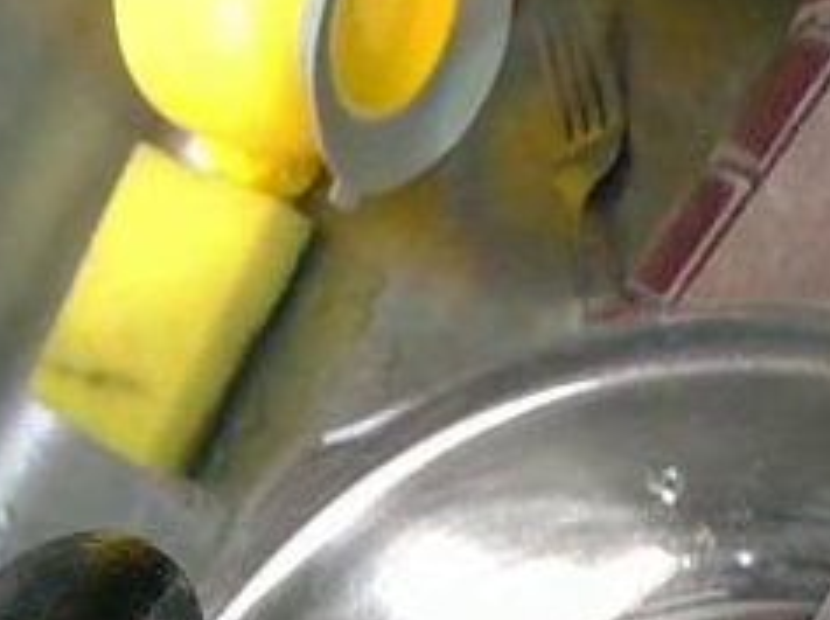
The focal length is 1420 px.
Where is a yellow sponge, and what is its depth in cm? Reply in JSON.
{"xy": [176, 292], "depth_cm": 41.9}
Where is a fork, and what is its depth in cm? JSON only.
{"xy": [579, 64], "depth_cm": 38.7}
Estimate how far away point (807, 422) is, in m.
0.120
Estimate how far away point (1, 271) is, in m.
0.435
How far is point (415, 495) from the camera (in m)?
0.142
